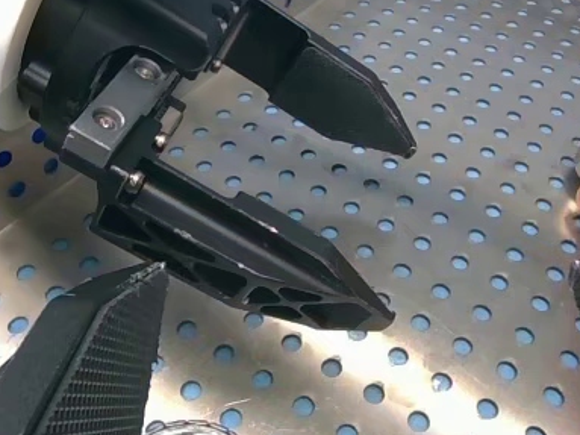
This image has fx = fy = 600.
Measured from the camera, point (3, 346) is 19.8 centimeters away.
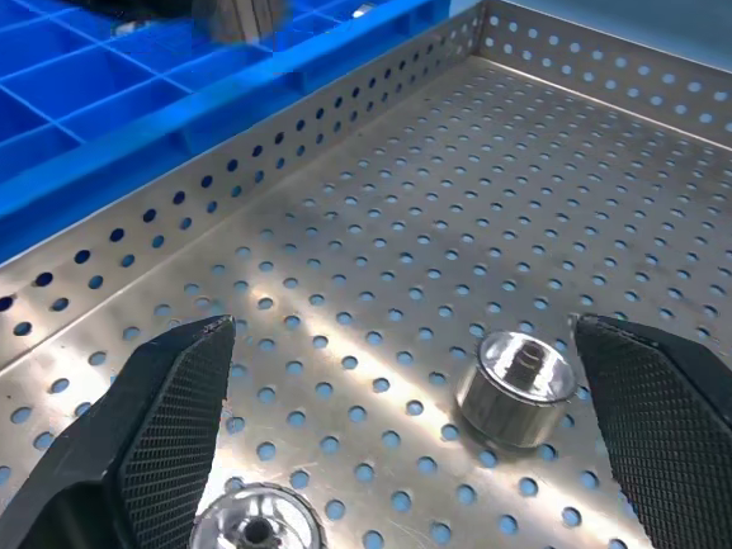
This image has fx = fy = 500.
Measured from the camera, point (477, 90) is 38.2 centimeters away.
